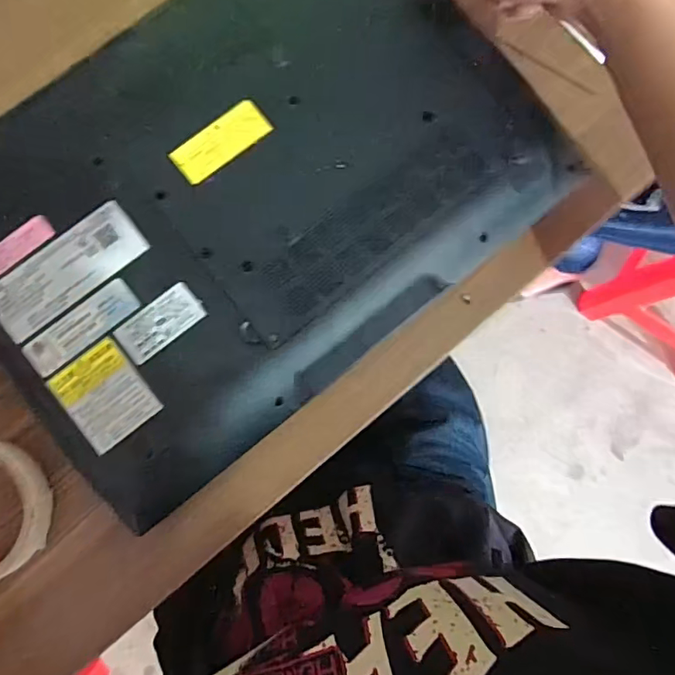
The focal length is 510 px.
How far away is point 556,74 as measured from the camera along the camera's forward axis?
382mm

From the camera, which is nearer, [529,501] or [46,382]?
[46,382]

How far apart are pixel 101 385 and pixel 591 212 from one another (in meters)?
0.347

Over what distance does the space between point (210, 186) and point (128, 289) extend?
0.270 feet

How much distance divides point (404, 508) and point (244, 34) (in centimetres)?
39.6

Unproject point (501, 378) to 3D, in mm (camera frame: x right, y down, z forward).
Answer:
(368, 93, 1143)

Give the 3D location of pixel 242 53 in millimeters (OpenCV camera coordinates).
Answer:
(-61, -183, 340)

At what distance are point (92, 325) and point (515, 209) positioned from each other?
278 millimetres

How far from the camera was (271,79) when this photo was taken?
1.115ft

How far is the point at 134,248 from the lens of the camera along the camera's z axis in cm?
32.1

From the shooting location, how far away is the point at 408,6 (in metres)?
0.350

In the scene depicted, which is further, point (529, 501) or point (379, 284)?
point (529, 501)

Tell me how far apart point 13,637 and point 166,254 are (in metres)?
0.266

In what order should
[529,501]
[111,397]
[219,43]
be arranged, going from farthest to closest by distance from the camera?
[529,501] > [219,43] > [111,397]

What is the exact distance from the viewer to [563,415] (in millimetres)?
1101

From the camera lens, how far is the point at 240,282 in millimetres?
318

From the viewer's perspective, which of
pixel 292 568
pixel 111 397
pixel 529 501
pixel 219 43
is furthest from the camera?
pixel 529 501

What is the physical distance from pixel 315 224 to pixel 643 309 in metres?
0.931

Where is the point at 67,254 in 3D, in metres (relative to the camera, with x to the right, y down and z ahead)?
(-0.167, -0.051, 0.319)

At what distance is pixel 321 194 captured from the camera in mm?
331

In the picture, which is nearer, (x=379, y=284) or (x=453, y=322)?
(x=379, y=284)

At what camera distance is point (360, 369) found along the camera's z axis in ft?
1.138

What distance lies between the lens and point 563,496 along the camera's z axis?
3.530 ft
